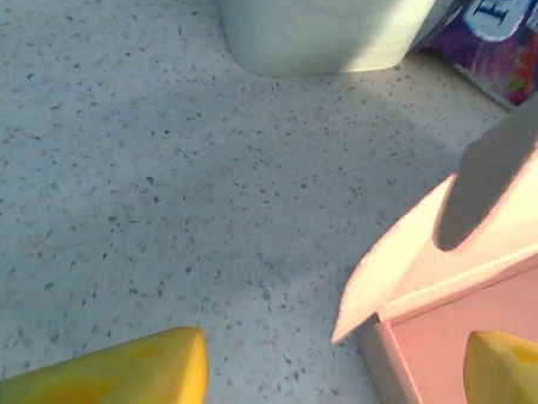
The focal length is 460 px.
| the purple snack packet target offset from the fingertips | 12 centimetres to the right, 3 centimetres up, 24 centimetres forward. |
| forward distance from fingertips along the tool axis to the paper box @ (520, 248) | 11 centimetres. |
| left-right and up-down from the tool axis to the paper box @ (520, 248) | 9 centimetres to the right, 5 centimetres down. |
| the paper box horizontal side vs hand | Right. |
